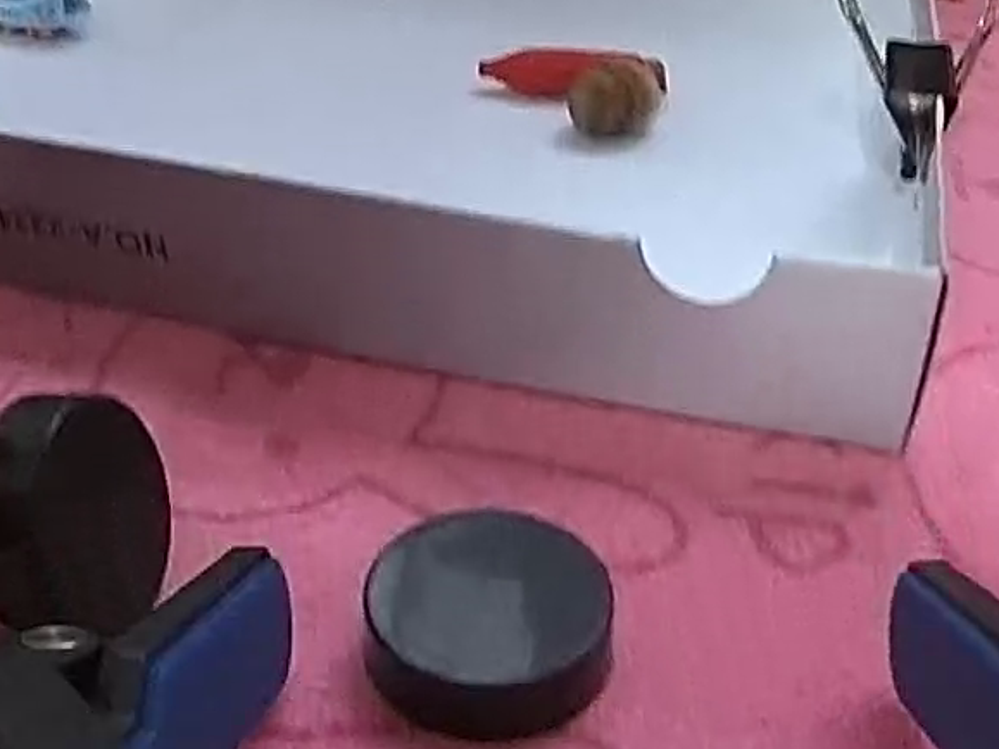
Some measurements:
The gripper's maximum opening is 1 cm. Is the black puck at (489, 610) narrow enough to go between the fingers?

No

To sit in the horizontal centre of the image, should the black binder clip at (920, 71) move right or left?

Left

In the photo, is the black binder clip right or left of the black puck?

Right

